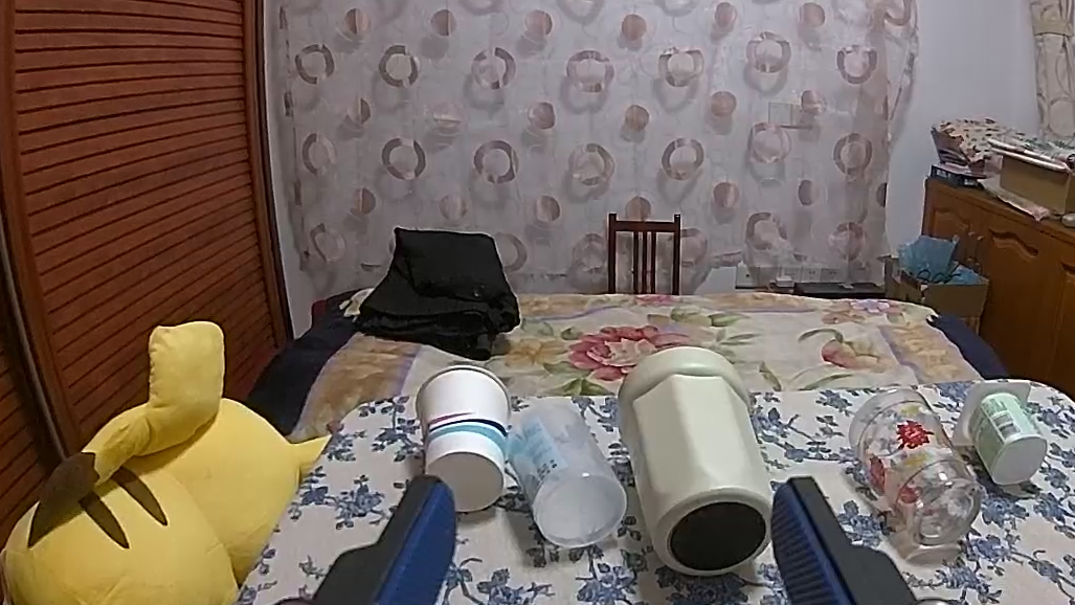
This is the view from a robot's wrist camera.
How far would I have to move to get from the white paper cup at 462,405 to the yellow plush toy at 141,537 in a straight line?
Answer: 38.4 cm
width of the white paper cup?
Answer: 5.3 cm
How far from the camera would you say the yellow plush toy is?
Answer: 46.4 cm
